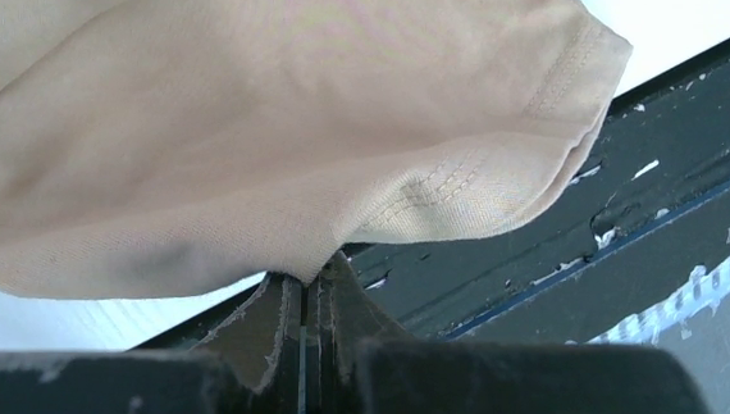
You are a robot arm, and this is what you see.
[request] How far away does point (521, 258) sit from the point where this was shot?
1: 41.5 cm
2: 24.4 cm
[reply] 2
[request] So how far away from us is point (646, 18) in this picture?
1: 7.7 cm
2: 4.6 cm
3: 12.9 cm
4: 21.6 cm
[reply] 4
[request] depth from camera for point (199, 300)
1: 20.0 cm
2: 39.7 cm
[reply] 1
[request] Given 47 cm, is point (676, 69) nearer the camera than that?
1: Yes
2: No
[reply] 1
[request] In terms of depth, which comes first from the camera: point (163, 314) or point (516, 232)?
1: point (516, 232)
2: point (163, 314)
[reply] 2
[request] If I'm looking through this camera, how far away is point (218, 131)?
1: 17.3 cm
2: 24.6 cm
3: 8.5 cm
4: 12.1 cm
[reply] 1
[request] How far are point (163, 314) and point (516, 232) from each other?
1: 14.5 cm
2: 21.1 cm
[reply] 1
